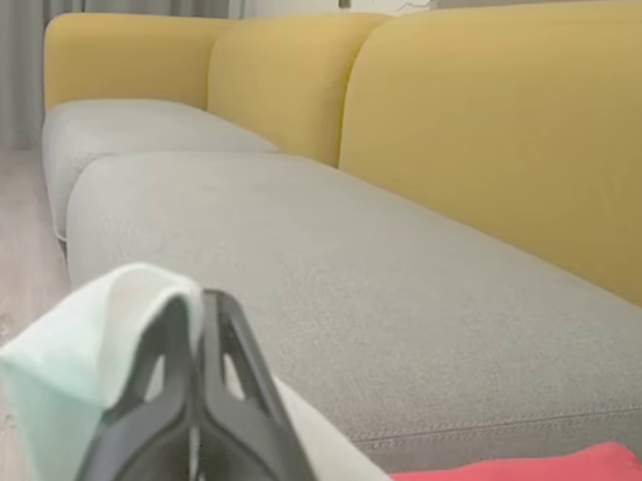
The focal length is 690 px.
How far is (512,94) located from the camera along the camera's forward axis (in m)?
1.093

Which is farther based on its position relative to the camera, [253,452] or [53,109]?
[53,109]

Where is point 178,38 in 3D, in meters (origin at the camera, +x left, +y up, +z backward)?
(0.556, 0.795, -2.641)

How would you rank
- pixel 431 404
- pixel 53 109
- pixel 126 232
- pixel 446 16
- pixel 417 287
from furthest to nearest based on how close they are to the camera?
1. pixel 53 109
2. pixel 446 16
3. pixel 126 232
4. pixel 417 287
5. pixel 431 404

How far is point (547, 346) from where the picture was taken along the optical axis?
0.640 metres

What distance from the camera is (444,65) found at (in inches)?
49.30

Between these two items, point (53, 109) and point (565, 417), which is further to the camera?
point (53, 109)

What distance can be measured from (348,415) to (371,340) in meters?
0.101

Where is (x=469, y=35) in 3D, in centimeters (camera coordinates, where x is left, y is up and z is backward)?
(-24.3, 34.5, -122.3)

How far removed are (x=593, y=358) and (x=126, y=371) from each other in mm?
609

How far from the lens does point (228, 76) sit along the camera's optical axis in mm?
2430

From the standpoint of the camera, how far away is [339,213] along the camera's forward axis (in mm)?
997

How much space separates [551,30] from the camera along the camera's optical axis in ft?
3.445

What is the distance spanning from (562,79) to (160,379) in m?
1.004

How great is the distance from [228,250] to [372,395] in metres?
0.313

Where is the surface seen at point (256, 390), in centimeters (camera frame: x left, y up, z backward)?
(0.8, -1.9, -8.6)

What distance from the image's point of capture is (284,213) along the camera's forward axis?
3.163 feet

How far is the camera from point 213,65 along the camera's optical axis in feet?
8.616

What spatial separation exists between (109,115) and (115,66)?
2.355ft

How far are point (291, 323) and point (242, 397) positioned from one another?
53.1cm

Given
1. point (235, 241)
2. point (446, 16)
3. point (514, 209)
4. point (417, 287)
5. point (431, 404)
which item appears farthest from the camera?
point (446, 16)

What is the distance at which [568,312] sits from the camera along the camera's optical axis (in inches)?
27.96

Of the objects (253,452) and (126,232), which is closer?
(253,452)
